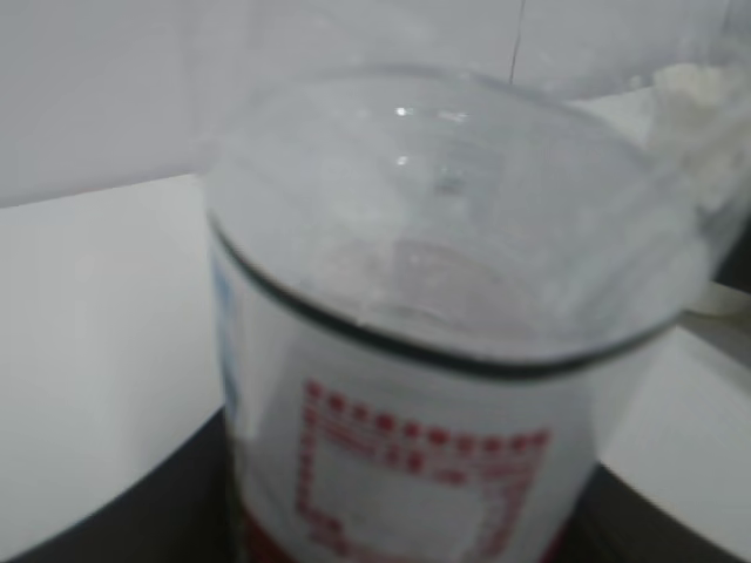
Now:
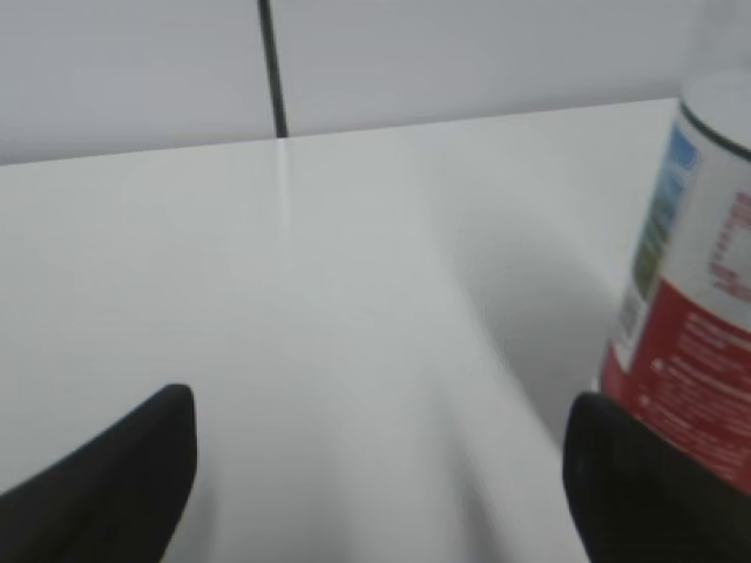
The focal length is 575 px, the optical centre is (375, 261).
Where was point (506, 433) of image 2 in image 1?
out of view
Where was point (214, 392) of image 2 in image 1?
out of view
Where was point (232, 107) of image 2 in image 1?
out of view
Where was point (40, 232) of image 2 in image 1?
out of view
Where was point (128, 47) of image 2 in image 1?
out of view
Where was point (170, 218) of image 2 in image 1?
out of view
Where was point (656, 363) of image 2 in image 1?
out of view
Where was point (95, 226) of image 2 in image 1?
out of view
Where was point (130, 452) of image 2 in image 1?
on the gripper
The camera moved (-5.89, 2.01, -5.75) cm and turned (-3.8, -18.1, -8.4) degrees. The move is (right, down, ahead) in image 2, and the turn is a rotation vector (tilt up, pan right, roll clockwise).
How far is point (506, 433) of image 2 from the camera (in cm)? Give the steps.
In image 1: out of view, so can't triangulate
Depth by eye ≈ 20.0 cm
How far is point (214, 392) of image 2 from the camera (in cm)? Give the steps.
In image 1: out of view, so can't triangulate
Depth by eye ≈ 21.5 cm
